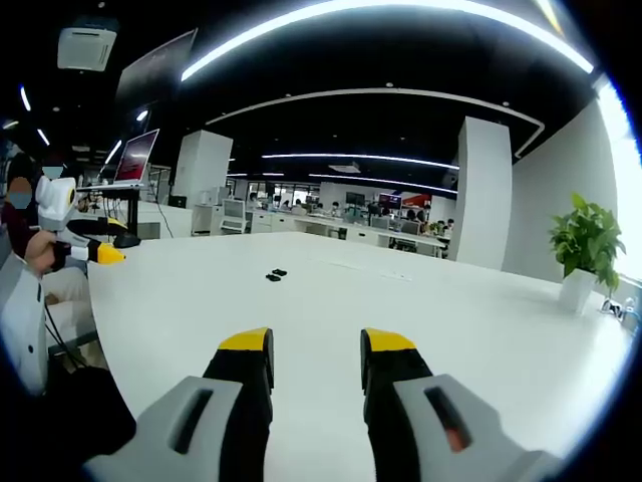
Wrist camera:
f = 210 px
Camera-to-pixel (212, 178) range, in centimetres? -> approximately 439.9 centimeters
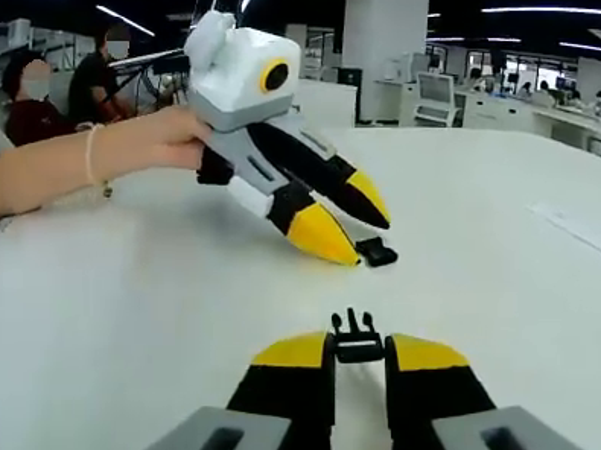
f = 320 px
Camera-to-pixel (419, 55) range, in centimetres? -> approximately 352.3 centimeters
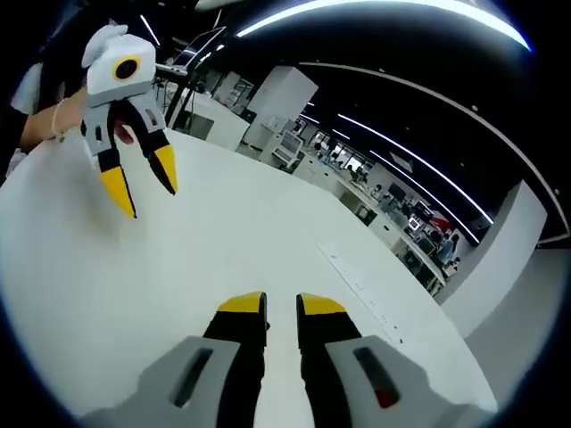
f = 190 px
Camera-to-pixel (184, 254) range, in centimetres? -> approximately 18.1 centimeters
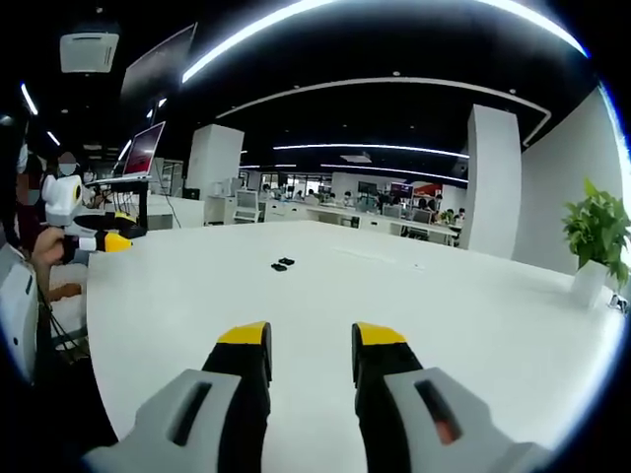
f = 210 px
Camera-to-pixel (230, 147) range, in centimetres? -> approximately 455.0 centimeters
